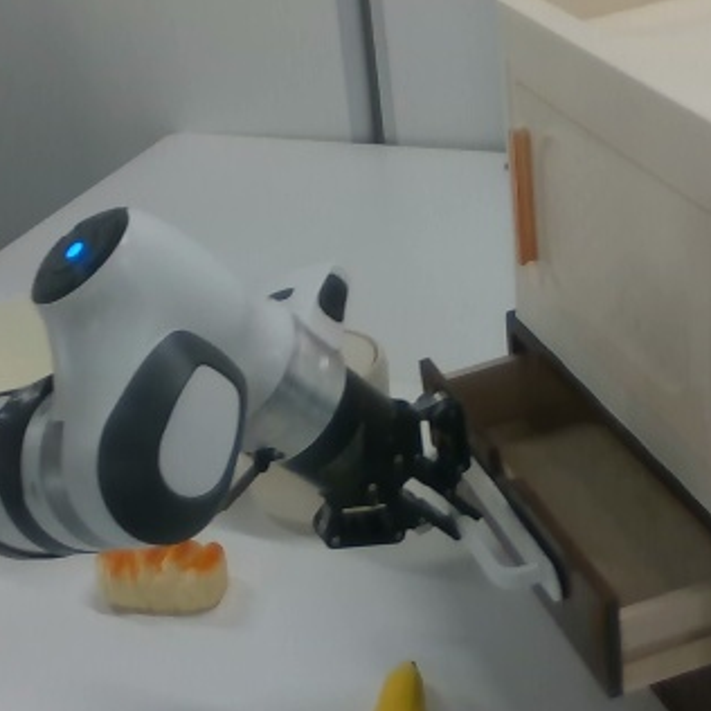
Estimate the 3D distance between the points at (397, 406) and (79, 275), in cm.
24.6
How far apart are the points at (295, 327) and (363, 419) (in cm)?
7.7
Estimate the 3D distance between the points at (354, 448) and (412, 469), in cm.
6.9
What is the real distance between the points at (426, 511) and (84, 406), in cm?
30.4
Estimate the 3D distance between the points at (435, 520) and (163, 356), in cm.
28.7
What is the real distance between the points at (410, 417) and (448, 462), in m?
0.06
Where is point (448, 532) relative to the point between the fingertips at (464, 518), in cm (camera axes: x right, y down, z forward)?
-1.2, 0.8, -1.5
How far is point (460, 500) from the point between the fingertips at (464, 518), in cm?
3.1
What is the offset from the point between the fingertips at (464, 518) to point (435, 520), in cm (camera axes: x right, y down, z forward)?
-2.2, 0.0, -2.6
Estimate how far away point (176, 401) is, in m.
0.70
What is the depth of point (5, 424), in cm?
74.9
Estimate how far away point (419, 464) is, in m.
0.89
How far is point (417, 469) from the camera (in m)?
0.89
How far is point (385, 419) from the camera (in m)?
0.84
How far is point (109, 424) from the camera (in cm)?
69.0
